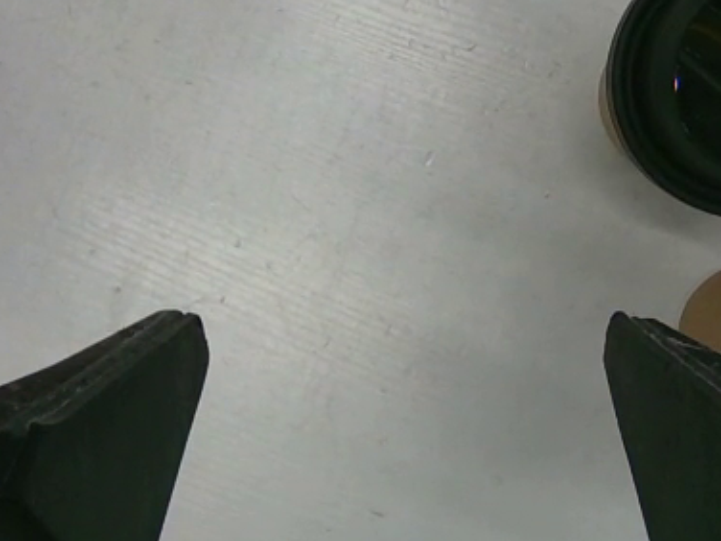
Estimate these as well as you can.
(1) Can you tell how far point [348, 273] is from the camera, in centimeters?
Solution: 34.2 cm
(2) Camera-to-point [6, 87] range, in centimeters?
Solution: 34.4 cm
(3) Find the real distance, not the image one, between point [394, 518] and point [549, 244]. I need it in centimeters.
Solution: 14.5 cm
(4) Guess how far point [56, 89] is from the lens. I need it in centimeters.
Solution: 34.2 cm
(5) Point [394, 518]: less than 20 cm from camera? Yes or no?
Solution: No
